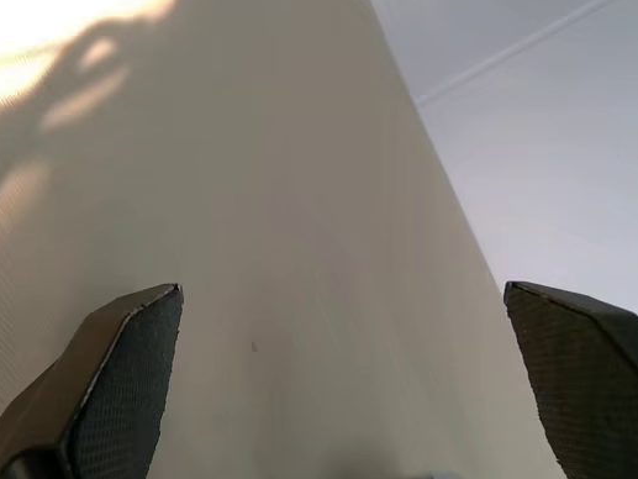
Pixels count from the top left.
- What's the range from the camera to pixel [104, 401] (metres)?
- around 0.063 metres
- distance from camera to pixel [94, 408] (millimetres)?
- around 61 millimetres
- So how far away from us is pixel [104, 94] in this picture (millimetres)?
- around 172 millimetres
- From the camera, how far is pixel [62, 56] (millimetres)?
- around 161 millimetres
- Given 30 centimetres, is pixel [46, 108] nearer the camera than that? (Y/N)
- Y
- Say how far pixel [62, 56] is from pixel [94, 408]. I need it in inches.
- around 5.6 inches
